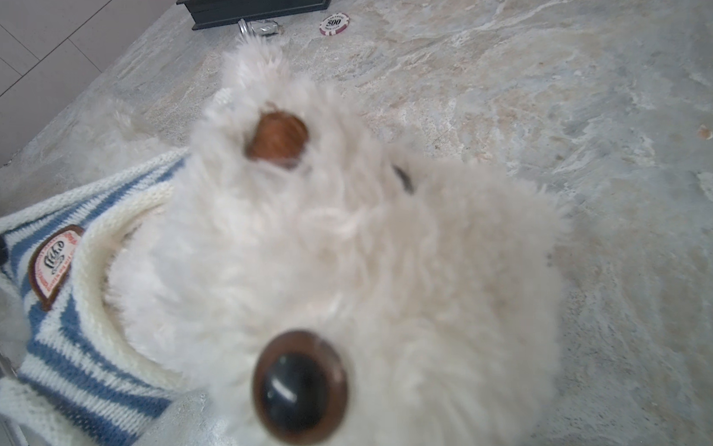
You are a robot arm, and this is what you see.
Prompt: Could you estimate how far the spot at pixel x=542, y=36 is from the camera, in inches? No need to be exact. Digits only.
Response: 12

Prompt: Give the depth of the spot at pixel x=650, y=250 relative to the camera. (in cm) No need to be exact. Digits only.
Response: 19

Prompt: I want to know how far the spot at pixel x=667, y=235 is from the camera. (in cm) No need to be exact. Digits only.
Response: 19

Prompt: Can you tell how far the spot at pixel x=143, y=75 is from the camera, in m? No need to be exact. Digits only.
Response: 0.45

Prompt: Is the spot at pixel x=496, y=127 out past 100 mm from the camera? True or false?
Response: true

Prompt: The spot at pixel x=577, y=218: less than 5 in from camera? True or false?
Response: false

